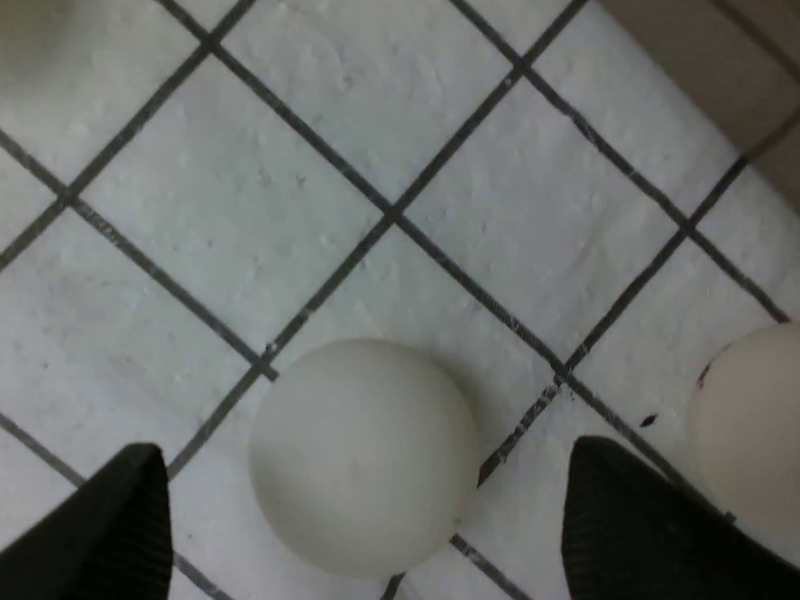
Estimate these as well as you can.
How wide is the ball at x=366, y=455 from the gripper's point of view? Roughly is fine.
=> 43 millimeters
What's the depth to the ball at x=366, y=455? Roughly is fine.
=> 152 millimeters
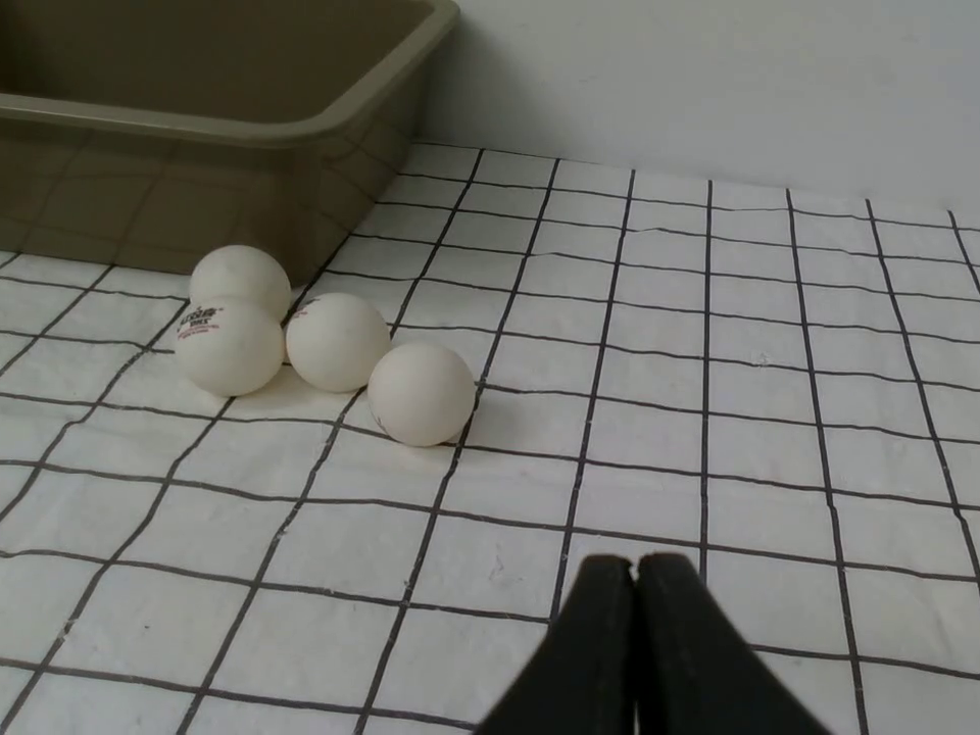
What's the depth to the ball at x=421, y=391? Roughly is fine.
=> 342 millimeters
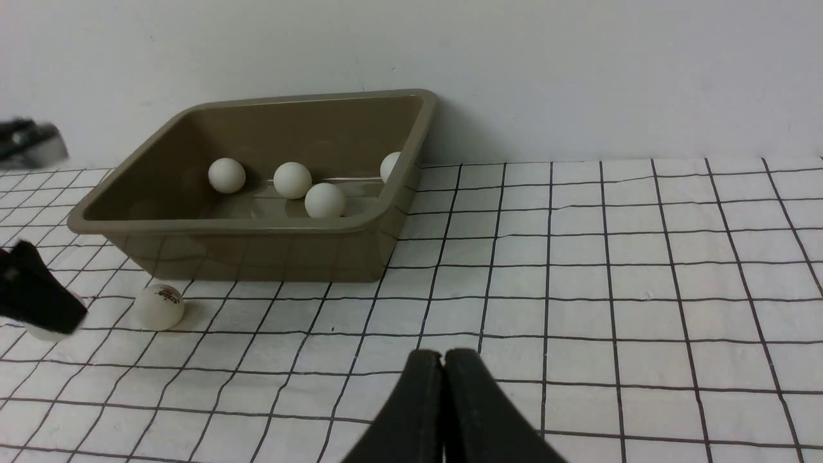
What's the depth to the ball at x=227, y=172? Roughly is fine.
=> 650 millimeters
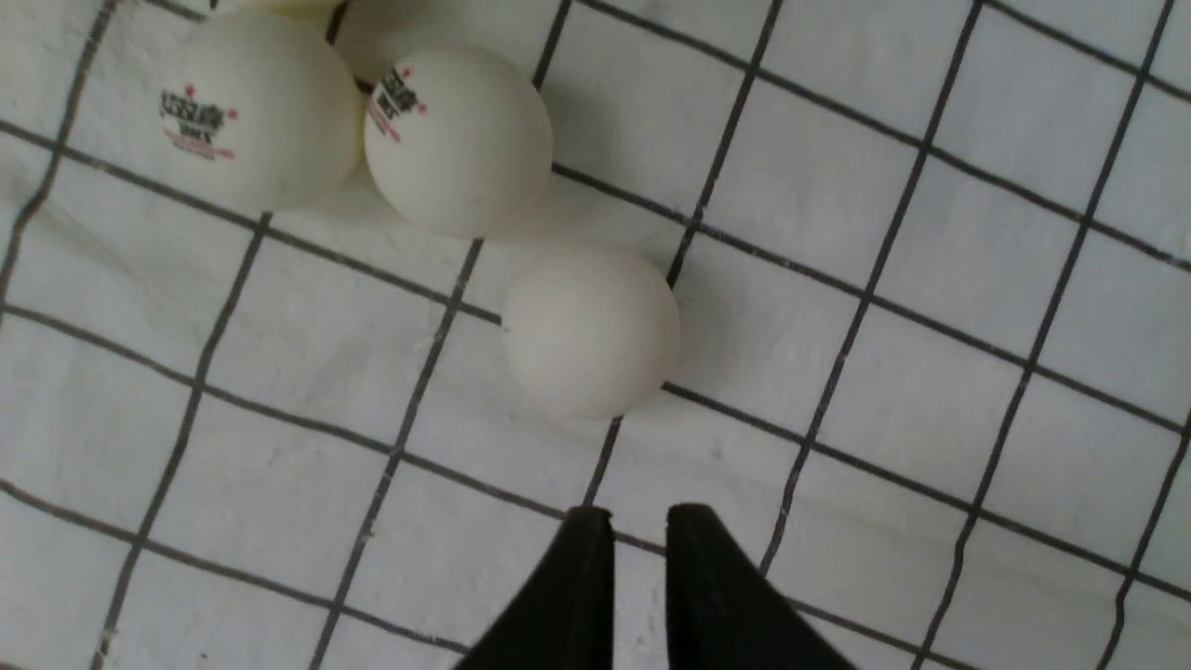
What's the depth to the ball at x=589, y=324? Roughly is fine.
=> 179 millimeters
